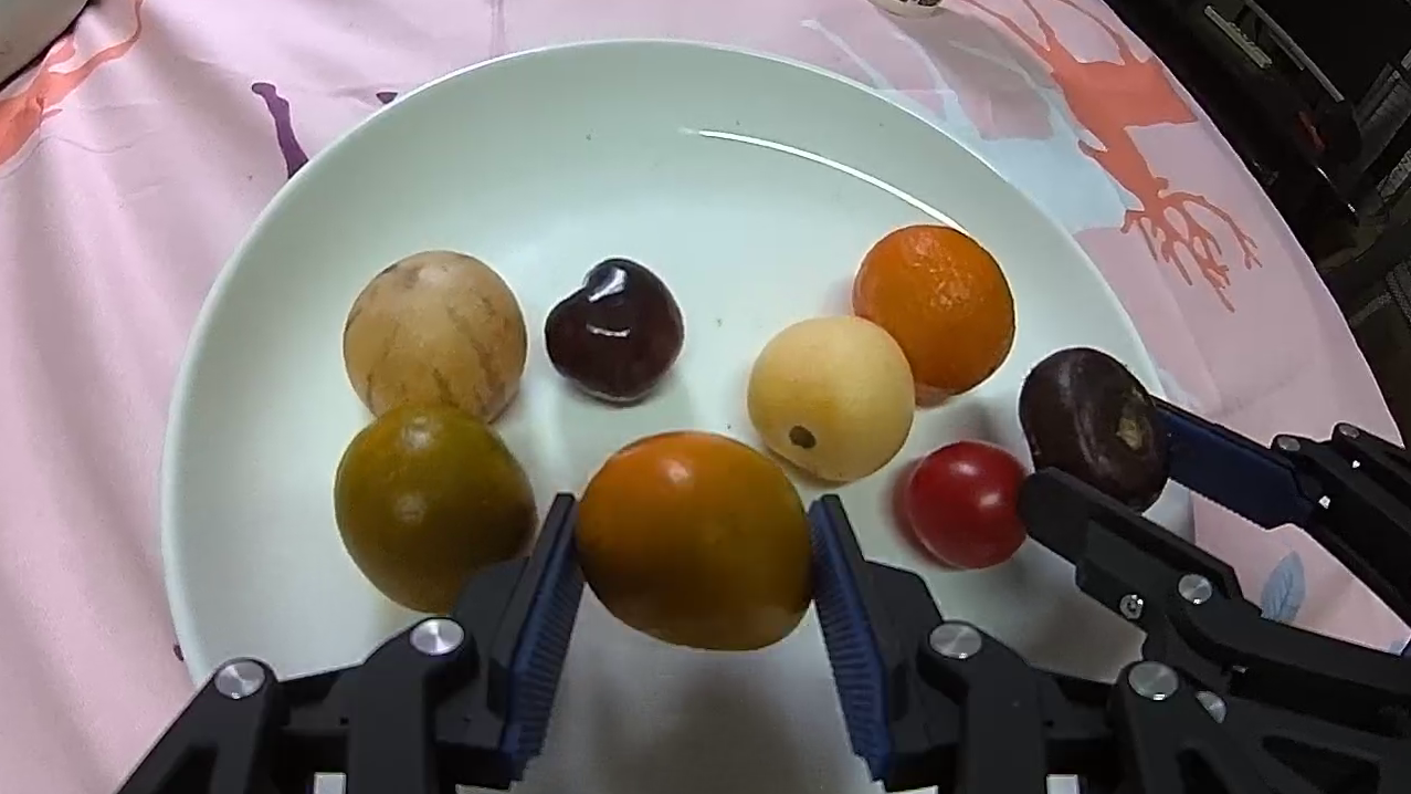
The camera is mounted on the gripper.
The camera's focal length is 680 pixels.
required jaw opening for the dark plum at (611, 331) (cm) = 3.1
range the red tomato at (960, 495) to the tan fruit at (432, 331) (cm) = 12.0
